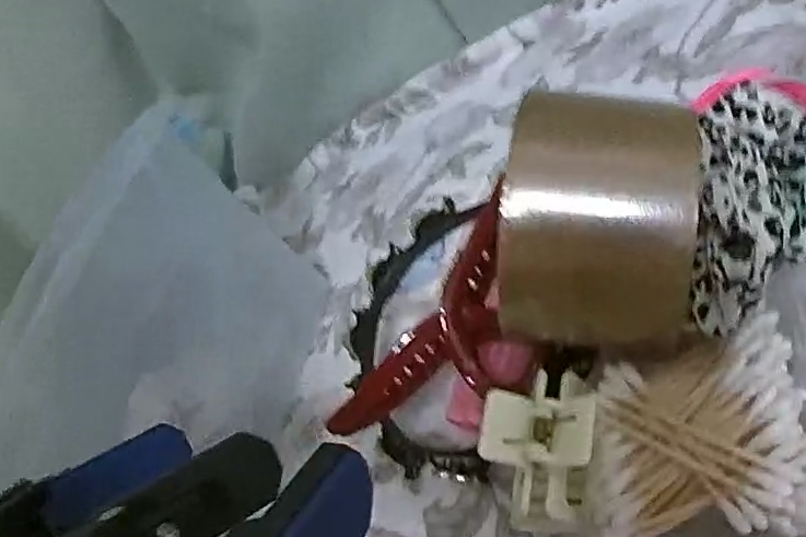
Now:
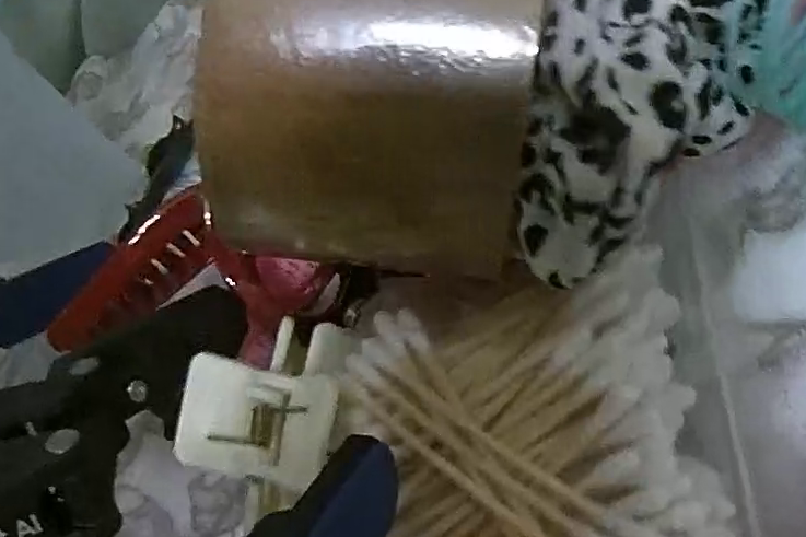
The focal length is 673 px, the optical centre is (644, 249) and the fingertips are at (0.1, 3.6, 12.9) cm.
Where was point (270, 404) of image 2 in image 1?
[545, 417]
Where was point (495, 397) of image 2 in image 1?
[690, 405]
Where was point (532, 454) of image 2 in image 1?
[717, 433]
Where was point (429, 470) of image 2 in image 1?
[650, 452]
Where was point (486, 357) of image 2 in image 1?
[680, 385]
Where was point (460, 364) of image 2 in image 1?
[664, 391]
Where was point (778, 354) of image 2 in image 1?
out of view
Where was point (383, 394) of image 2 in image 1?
[614, 412]
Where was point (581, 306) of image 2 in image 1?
[735, 349]
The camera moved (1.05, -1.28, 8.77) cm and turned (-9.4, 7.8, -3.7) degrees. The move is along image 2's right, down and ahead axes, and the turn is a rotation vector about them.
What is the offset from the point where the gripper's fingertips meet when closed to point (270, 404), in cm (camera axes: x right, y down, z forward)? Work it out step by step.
Match in image 1: (545, 417)
Lens distortion: too large to triangulate
Estimated depth ≈ 11.1 cm
Right of the camera ≈ -7.1 cm
Down from the camera ≈ 2.9 cm
From the fingertips = (right, down, depth) - fingertips = (-7.1, 2.9, 11.1) - (0.1, 3.6, 12.9) = (-7.2, -0.7, -1.8) cm
Would closing now pinch that exact spot? no
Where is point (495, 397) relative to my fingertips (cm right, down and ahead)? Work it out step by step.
Match in image 1: (690, 405)
Lens distortion: small
Without the rotation = (690, 405) rotated by (9.4, -7.8, 3.7) degrees = (592, 292)
Parallax in y = 292 - 397 = -105 px
Pixels from centre = 292 - 249 = 43 px
Depth = (focal length · move down - pixels from centre · move ahead) / parallax = (673 · (-1.28) - 43 · 8.77) / (-105) = (-861.44 - 377.11) / (-105) = -1238.55 / (-105) = 11.8 cm
Right of the camera = (x - centre x) · depth / focal length = (495 - 644) · 11.8 / 673 = -2.6 cm
Down from the camera = (y - centre y) · depth / focal length = (397 - 249) · 11.8 / 673 = 2.6 cm
From the fingertips = (right, down, depth) - fingertips = (-2.6, 2.6, 11.8) - (0.1, 3.6, 12.9) = (-2.7, -1.0, -1.1) cm
Would closing now pinch that exact spot? maybe
